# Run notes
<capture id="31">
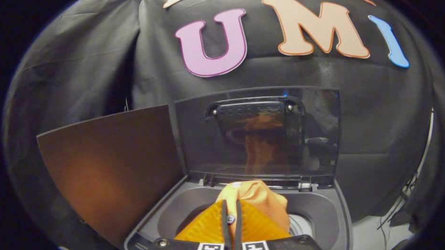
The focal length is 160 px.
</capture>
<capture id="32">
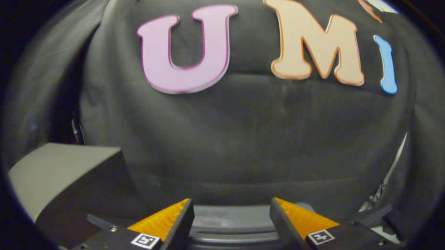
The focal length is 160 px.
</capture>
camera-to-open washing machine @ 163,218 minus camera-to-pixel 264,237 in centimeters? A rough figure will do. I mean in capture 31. Depth difference is 17 centimeters.
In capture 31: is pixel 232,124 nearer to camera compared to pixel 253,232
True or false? false
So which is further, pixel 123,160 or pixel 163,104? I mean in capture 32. Pixel 163,104 is the more distant one.
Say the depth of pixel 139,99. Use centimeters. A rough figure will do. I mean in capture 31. That's 69 centimeters.
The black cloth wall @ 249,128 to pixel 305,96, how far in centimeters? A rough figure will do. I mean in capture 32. It comes to 18 centimeters.
